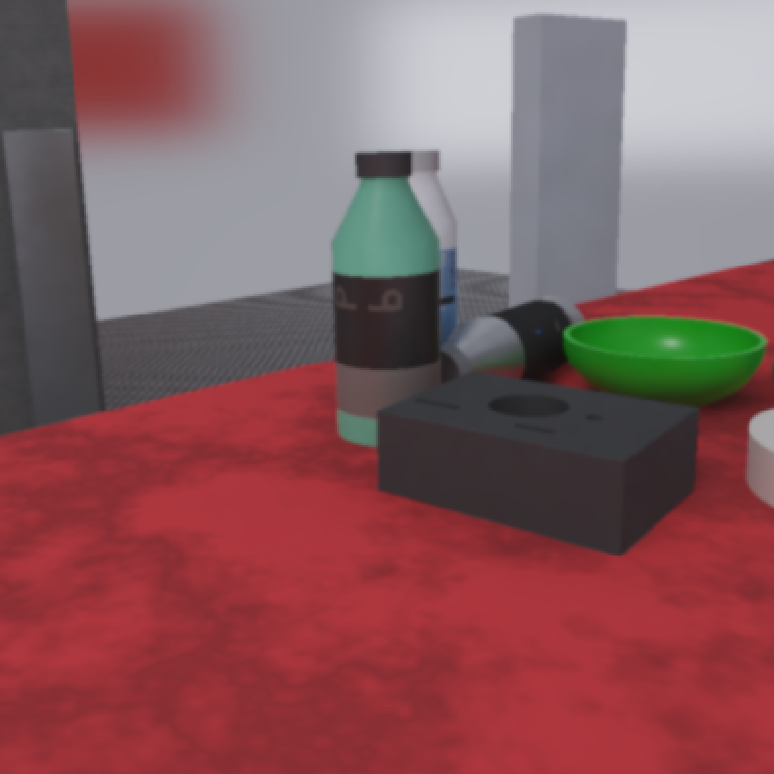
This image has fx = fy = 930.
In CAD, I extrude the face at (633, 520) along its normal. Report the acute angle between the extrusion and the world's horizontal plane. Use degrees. 0
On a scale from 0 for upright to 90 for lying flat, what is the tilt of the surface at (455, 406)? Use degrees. 89
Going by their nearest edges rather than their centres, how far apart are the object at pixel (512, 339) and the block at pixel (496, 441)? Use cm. 4.0
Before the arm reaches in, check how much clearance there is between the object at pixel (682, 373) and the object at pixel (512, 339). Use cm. 1.0
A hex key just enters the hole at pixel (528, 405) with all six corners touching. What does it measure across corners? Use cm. 3.7
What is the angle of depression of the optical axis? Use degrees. 16
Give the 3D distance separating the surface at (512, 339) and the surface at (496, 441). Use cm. 18.1
